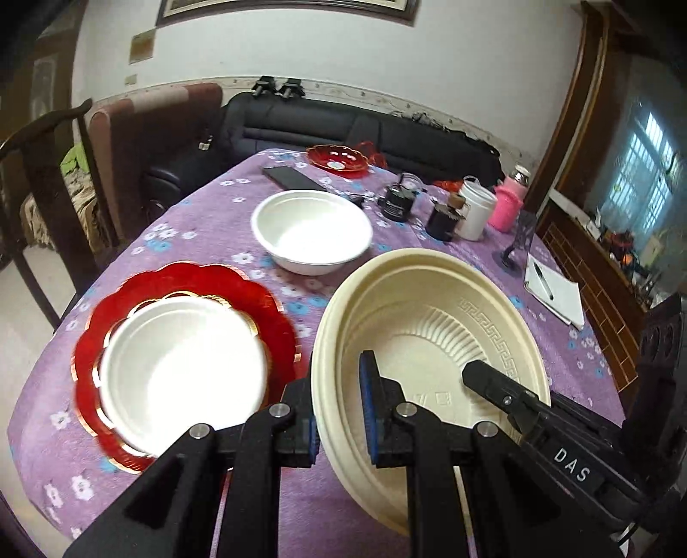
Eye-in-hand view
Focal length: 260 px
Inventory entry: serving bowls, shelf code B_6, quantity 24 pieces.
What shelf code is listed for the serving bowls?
The shelf code listed for the serving bowls is B_6.
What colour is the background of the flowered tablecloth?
Purple
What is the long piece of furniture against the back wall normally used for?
It is a sofa, normally used for sitting on.
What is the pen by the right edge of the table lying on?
The pen is lying on a white notepad or stack of paper.
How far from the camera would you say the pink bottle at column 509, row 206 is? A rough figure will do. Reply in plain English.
From the lens, the pink bottle at column 509, row 206 is about 55 centimetres away.
